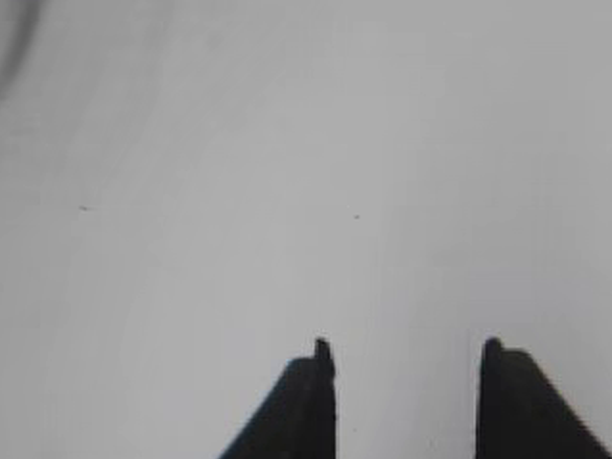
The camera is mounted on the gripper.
farther from lens, pixel 499,10 or pixel 150,340 ... Pixel 499,10
pixel 29,344 vs pixel 119,14 farther ... Pixel 119,14
pixel 202,217 depth estimate ... 0.411 meters
pixel 68,129 vs pixel 344,350 closest ... Pixel 344,350
